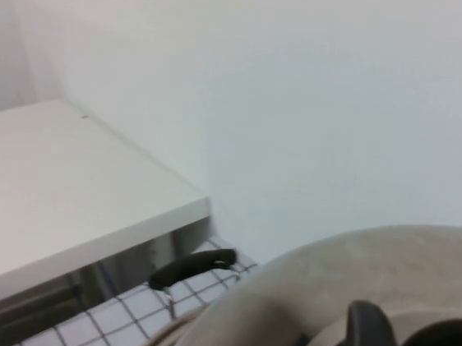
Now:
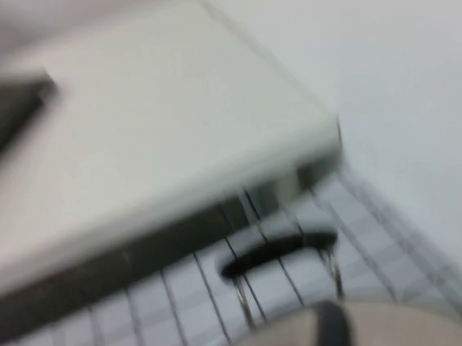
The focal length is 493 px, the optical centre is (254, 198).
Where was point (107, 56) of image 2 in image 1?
out of view
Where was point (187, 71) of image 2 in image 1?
[58, 137]
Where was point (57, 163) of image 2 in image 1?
out of view
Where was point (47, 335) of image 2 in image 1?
out of view
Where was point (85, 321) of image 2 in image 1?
out of view
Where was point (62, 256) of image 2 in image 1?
out of view
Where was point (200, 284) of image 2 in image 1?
[86, 322]
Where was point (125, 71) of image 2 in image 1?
out of view
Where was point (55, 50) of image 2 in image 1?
out of view
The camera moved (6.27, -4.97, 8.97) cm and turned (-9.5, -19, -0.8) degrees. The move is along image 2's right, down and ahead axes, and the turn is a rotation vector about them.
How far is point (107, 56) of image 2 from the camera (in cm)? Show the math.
Same point in image 1: out of view, so can't triangulate
Depth by eye ≈ 84.9 cm
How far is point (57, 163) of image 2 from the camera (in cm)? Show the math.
Same point in image 1: out of view, so can't triangulate
Depth by eye ≈ 63.9 cm
